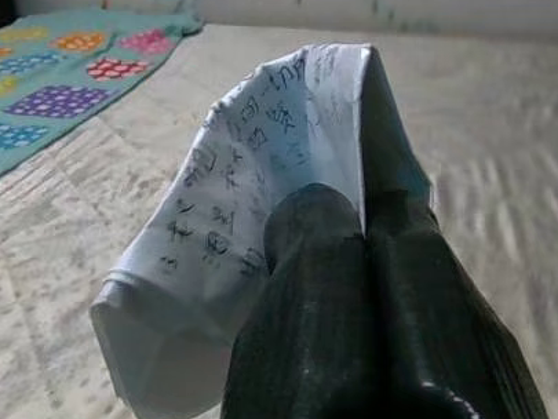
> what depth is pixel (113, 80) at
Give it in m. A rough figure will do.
Its depth is about 1.01 metres.
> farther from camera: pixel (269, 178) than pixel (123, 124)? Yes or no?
No
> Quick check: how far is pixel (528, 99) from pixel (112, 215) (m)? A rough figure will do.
Roughly 0.68 metres in a straight line.
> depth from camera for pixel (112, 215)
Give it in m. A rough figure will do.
Maybe 0.60 metres.
